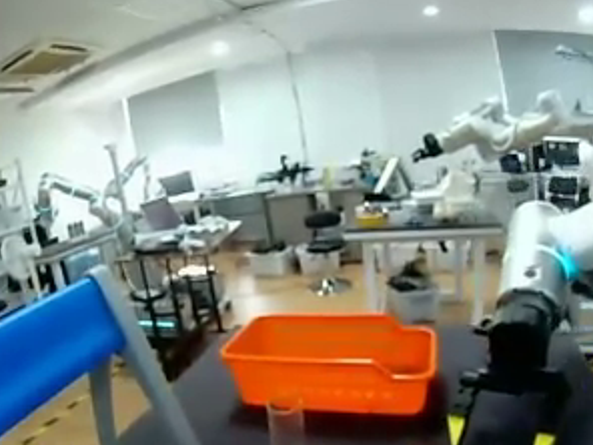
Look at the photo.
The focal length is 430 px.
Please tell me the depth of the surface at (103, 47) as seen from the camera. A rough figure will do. Maybe 3.8m.
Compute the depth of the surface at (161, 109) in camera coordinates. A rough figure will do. Maybe 6.1m.
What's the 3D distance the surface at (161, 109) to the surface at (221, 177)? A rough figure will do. I'd say 1.5m.
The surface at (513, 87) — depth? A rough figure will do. The surface at (513, 87) sits about 4.6m away.
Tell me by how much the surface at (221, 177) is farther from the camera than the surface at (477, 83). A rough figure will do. by 1.3m
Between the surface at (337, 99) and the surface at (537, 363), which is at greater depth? Farther: the surface at (337, 99)
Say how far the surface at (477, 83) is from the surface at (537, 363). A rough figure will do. approx 5.1m
